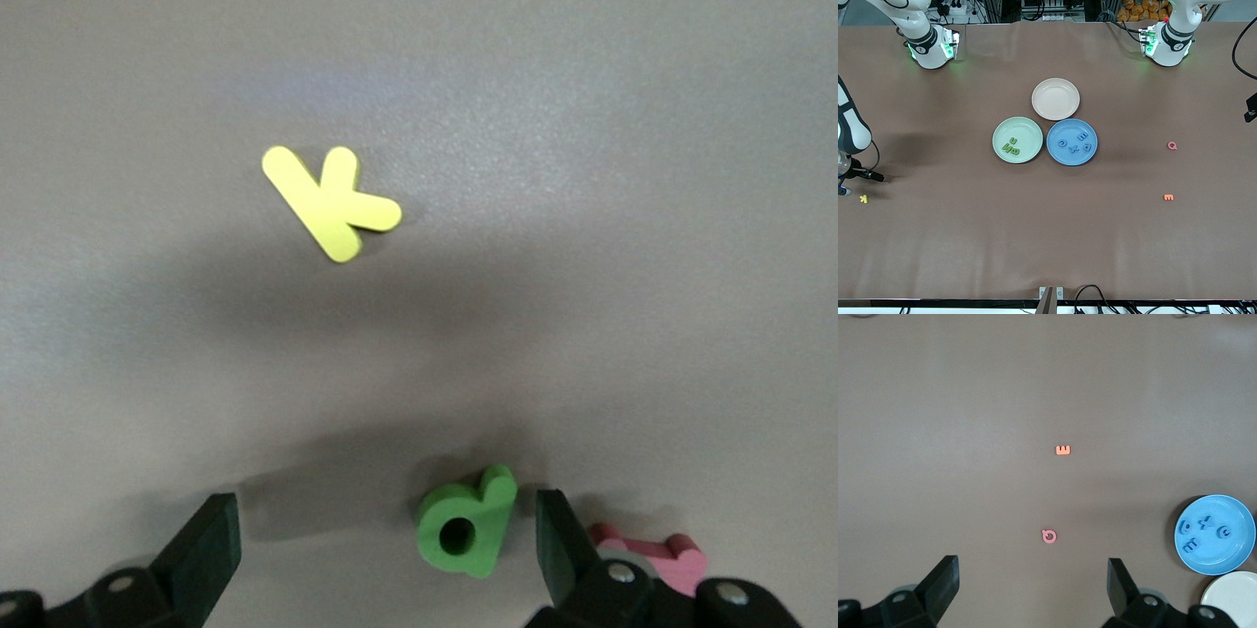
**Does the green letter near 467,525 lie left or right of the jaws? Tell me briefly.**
The answer is right.

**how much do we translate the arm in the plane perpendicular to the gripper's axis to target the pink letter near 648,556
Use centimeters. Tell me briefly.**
Translate 7.5 cm to the right and 0.7 cm down.

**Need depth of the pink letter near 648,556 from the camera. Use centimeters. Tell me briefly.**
It's about 14.4 cm away.

